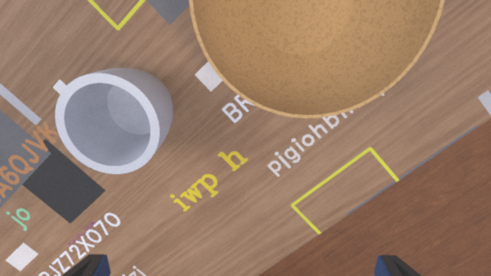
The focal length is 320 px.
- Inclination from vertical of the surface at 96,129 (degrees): 6
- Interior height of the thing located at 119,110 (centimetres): 3.5
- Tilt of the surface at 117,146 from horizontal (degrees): 84
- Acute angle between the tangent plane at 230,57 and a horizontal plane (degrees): 68
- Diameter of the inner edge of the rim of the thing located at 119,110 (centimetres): 3.9
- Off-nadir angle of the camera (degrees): 21
